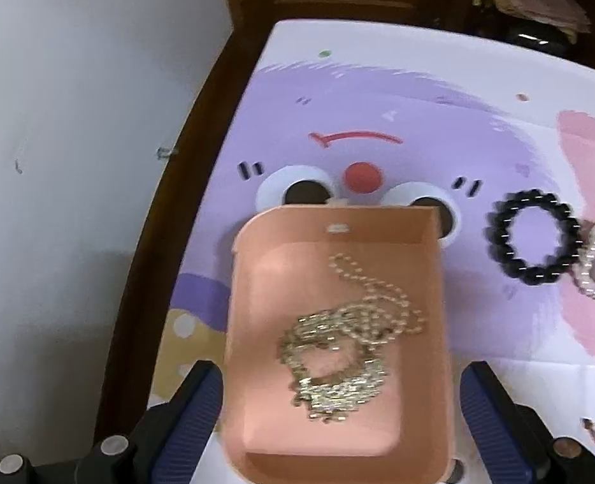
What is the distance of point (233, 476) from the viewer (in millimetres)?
219

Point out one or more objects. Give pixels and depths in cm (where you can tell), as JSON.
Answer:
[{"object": "gold chain necklace", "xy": [339, 344]}, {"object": "pink tray", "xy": [269, 459], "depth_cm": 22.1}, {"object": "black bead bracelet", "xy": [533, 242]}]

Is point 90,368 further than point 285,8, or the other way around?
point 285,8

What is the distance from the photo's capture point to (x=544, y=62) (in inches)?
15.48

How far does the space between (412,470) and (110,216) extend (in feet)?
2.831

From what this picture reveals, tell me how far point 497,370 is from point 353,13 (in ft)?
4.775

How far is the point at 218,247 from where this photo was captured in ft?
0.993

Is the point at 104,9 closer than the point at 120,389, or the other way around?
the point at 104,9

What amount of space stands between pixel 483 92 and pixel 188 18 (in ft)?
3.414

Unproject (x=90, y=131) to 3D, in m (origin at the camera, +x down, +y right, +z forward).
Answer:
(-0.243, -0.455, 0.747)

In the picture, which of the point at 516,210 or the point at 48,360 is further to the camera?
the point at 48,360

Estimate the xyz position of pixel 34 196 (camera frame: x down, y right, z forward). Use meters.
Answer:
(-0.092, -0.490, 0.607)

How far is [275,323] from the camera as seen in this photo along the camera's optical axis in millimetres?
266

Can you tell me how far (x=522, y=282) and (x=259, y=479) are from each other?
0.231 m

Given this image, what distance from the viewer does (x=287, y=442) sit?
227mm

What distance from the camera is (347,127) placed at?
13.83 inches

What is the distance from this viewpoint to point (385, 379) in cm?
23.9

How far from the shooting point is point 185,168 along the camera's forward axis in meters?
1.147
